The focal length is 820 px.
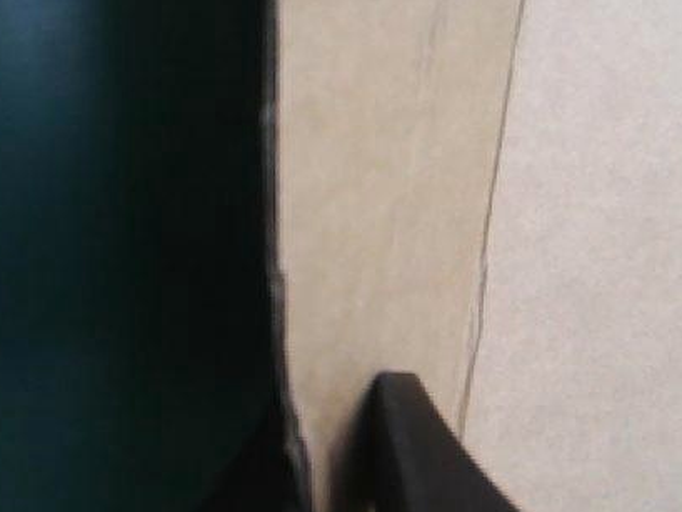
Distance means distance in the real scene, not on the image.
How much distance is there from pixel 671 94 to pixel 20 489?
143 mm

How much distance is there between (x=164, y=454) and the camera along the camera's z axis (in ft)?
0.511

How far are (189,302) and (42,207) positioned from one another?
30 millimetres

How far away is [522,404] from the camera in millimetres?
180

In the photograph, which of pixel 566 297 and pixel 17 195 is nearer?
pixel 17 195

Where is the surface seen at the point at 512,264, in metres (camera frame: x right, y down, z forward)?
(0.034, 0.002, 0.162)

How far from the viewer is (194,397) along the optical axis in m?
0.154

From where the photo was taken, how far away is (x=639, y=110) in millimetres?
162

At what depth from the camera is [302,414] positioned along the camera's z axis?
10.6 centimetres

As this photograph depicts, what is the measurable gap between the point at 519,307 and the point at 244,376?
0.186ft

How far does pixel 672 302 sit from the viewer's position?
0.613 feet

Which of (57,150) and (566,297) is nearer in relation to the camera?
(57,150)

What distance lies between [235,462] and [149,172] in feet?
0.195

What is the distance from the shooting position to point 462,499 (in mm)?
84

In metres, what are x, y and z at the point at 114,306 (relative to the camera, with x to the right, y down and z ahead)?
(-0.039, 0.008, 0.141)

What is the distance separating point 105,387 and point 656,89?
11.8cm

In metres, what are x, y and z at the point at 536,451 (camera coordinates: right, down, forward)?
(0.044, 0.044, 0.189)

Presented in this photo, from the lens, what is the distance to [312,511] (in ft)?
0.285

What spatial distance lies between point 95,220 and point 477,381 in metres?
0.083

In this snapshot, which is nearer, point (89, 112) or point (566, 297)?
point (89, 112)

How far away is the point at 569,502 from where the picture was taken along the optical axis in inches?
8.00
